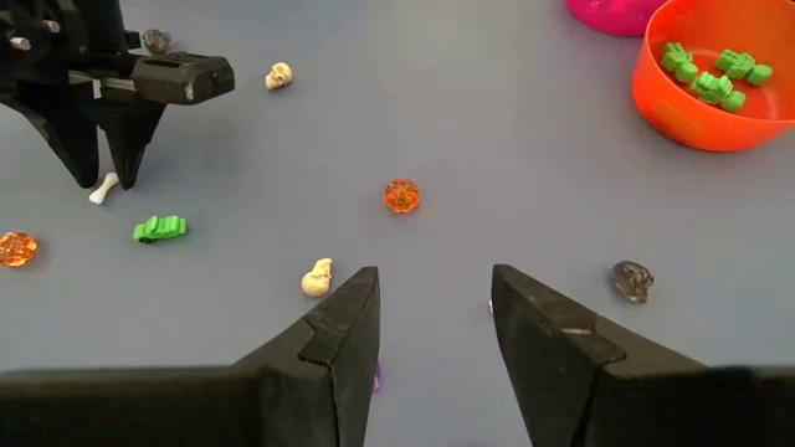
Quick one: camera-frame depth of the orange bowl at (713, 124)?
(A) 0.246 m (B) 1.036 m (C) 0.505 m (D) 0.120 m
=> A
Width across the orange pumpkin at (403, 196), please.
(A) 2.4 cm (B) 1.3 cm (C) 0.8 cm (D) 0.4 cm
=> A
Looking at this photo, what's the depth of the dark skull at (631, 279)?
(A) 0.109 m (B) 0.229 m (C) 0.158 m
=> B
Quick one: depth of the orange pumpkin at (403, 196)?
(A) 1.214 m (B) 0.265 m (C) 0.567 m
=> B
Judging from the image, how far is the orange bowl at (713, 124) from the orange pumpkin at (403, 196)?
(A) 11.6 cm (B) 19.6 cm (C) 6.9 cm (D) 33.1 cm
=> B
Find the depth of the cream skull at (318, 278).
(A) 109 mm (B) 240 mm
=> B
